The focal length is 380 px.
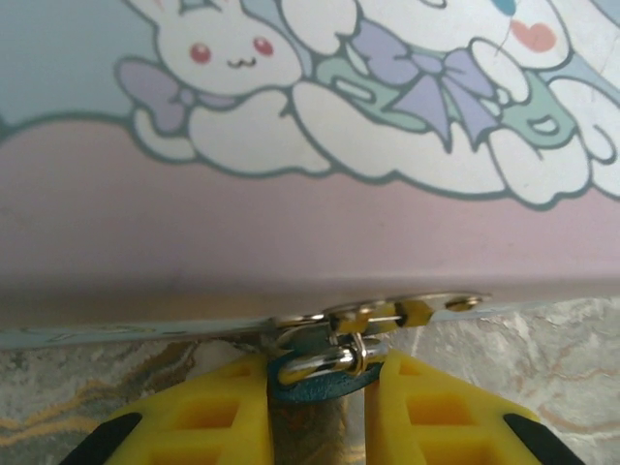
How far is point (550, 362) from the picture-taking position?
137 mm

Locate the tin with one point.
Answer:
(292, 194)

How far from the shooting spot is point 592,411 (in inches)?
5.36

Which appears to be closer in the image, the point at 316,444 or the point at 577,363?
the point at 316,444

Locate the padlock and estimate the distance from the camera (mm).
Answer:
(308, 381), 73 mm

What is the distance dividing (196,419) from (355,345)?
3.3 centimetres

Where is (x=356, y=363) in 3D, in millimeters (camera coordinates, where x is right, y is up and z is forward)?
(9, -25, 71)

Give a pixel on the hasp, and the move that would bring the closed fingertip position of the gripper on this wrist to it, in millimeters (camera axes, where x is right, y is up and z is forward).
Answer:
[407, 310], offset (15, 21, -28)

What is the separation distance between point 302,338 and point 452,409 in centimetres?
3.1

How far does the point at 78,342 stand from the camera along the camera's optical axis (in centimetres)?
8.3

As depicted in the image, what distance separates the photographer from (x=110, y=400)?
0.086 m

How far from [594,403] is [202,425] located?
5.66 inches

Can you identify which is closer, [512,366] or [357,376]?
[357,376]

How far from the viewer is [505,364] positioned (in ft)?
0.424

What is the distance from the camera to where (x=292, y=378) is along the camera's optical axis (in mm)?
71

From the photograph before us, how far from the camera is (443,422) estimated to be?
0.234ft

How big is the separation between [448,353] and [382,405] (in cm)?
6.5

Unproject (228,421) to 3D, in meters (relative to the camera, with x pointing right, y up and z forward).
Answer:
(-0.015, -0.035, 0.069)

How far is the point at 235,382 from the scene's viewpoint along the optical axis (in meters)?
0.075

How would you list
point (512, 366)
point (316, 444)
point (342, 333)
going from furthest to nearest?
point (512, 366) > point (316, 444) > point (342, 333)
